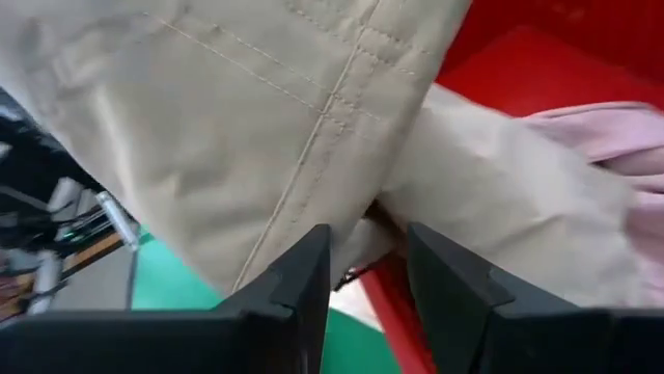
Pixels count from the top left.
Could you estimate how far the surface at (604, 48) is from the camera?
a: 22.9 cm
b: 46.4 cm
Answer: b: 46.4 cm
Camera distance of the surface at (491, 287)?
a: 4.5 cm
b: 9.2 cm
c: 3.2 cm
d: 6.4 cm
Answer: d: 6.4 cm
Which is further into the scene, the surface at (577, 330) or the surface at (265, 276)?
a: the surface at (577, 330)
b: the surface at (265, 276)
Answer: b: the surface at (265, 276)
